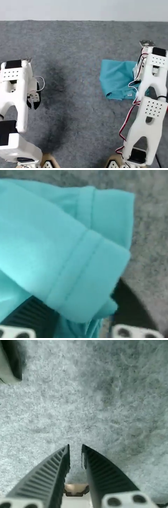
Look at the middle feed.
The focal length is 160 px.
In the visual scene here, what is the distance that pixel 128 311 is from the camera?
91 millimetres

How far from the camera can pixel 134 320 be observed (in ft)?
0.276

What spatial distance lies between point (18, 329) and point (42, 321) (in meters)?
0.018

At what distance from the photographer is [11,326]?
0.250ft

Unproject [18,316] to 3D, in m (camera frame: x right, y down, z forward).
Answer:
(-0.035, 0.033, 0.083)

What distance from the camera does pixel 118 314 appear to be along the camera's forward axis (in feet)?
0.288

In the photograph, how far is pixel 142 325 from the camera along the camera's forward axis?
82 mm

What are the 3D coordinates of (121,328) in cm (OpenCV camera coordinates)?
(1.7, 3.4, 7.4)

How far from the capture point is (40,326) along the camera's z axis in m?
0.083

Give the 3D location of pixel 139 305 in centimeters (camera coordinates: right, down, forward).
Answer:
(3.2, 3.0, 9.7)

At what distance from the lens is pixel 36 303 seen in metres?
0.097

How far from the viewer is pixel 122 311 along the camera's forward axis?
9.1cm

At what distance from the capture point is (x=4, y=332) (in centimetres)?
6.9
